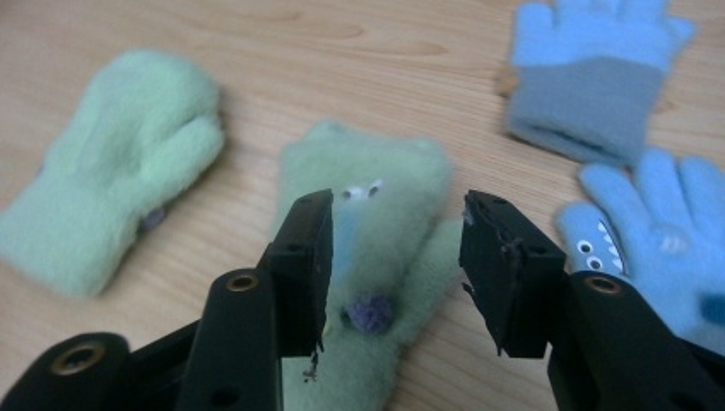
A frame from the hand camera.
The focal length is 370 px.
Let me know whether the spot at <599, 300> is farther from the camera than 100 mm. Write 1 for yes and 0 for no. 0
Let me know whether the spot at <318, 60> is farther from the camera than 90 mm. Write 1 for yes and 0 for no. 1
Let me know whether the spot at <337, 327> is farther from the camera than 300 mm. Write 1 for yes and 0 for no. 0
